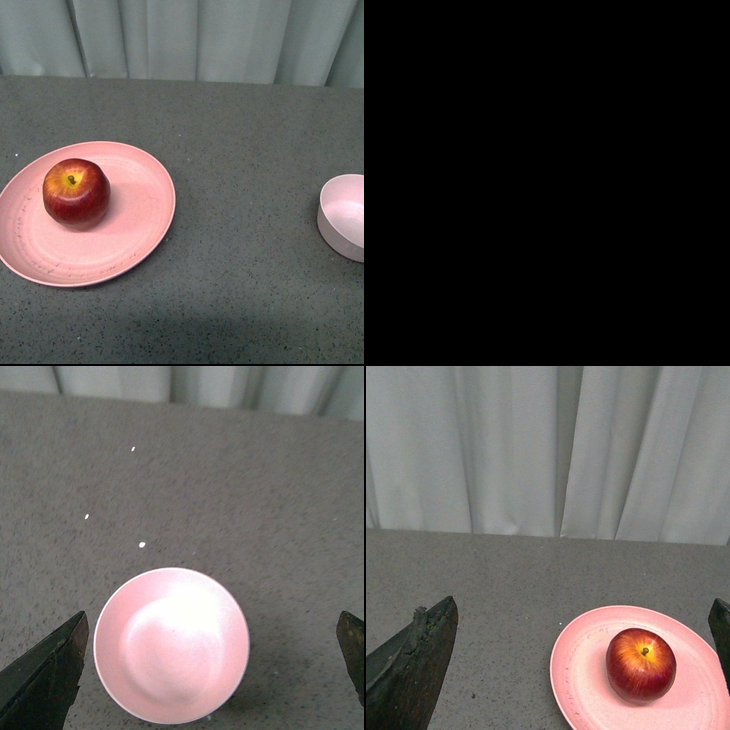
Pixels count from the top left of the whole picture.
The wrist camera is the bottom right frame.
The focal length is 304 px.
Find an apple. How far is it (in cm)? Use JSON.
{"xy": [640, 664], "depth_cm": 33.4}
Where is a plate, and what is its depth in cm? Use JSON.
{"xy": [576, 668], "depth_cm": 39.9}
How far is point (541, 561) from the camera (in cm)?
61.6
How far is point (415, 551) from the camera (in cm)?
62.0
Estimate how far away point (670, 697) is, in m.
0.371
